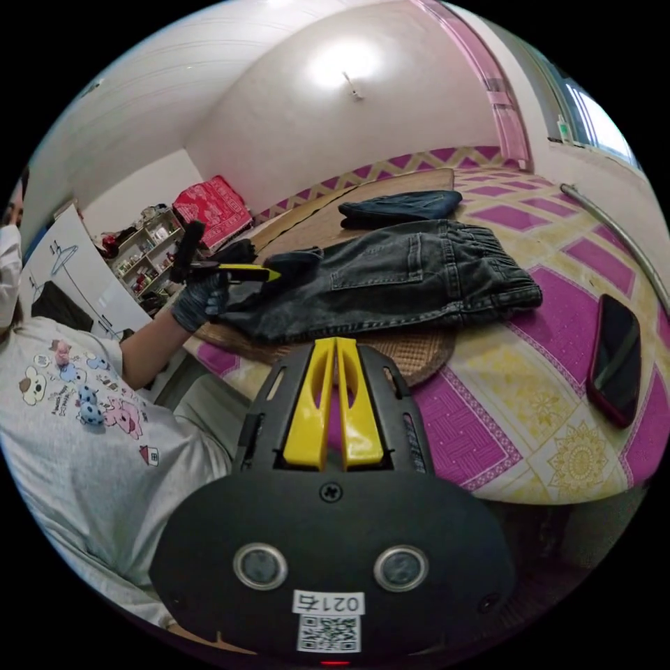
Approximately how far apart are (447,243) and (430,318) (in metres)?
0.16

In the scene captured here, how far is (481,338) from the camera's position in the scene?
9.06 inches

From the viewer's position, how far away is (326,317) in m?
0.34

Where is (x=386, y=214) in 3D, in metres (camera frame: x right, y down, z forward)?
(0.149, -0.384, 0.518)

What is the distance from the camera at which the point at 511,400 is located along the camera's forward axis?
16.8 centimetres

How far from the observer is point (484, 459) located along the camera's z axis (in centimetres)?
14.7

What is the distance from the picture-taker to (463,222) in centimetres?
43.6

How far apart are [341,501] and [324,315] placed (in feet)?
1.04

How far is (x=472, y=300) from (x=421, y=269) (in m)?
0.10

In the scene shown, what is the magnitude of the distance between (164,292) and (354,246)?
3496mm

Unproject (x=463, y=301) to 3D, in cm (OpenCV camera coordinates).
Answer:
(17.6, -5.7, 24.2)

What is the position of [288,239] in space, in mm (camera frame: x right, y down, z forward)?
(-268, -573, 1005)

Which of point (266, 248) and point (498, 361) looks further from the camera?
point (266, 248)

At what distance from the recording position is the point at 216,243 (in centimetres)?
262.3

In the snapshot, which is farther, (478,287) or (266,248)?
(266,248)

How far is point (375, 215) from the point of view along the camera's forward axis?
0.55 metres

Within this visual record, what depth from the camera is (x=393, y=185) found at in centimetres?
120.8

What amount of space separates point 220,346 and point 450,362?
529 millimetres

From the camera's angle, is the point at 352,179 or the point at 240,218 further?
the point at 240,218

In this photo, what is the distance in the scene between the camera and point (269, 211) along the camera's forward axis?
2747 mm

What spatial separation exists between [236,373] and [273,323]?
0.13m

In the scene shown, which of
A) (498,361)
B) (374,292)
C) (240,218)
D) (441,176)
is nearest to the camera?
(498,361)

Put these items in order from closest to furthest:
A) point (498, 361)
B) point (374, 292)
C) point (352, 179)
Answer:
1. point (498, 361)
2. point (374, 292)
3. point (352, 179)
